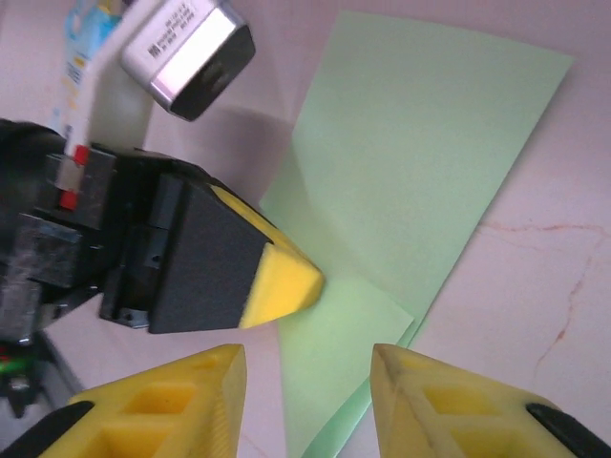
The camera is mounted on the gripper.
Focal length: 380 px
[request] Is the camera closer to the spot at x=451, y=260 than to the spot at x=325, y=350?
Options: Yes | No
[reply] Yes
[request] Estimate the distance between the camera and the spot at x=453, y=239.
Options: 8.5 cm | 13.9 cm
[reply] 13.9 cm
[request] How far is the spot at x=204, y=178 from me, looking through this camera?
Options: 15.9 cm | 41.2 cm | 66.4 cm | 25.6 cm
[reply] 15.9 cm
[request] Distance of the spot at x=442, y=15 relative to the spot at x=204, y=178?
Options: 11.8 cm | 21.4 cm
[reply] 11.8 cm
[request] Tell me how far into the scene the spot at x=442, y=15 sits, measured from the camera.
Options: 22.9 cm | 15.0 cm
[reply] 15.0 cm
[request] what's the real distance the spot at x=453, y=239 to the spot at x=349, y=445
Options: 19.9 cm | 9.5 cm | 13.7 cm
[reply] 9.5 cm
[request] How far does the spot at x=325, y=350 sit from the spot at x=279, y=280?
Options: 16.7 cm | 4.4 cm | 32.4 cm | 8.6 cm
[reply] 4.4 cm
